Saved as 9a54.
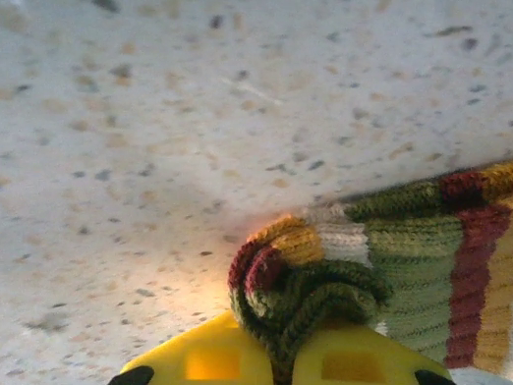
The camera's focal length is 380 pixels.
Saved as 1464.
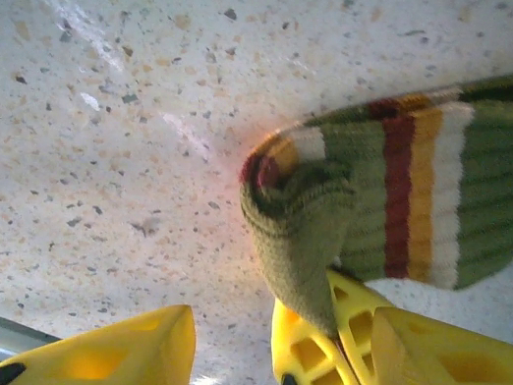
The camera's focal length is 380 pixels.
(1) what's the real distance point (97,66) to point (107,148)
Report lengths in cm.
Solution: 2.6
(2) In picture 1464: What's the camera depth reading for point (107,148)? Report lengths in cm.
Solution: 11.4
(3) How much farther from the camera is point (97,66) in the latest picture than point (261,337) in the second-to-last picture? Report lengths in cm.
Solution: 2.3
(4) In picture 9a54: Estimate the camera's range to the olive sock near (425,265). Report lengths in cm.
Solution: 8.4
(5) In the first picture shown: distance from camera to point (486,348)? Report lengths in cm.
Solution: 11.1
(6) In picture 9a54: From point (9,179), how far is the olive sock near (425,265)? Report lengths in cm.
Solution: 8.3
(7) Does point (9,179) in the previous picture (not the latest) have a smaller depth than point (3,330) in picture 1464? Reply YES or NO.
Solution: YES.
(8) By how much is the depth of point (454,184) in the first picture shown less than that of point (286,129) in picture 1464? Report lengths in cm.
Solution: 4.1
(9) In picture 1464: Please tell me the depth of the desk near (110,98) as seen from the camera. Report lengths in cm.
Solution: 10.3
